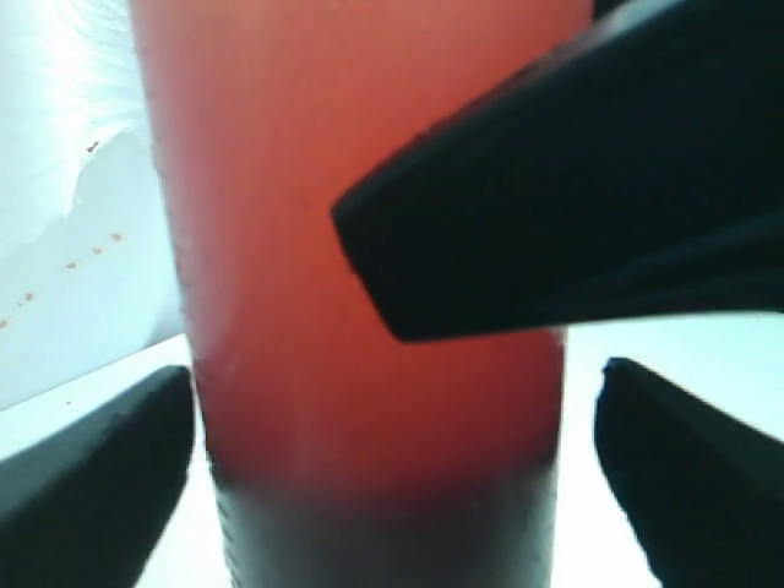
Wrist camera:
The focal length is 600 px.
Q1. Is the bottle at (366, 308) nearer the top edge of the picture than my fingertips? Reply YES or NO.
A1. YES

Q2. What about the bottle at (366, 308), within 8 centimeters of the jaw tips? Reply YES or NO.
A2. YES

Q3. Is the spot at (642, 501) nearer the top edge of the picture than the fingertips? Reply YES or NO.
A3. NO

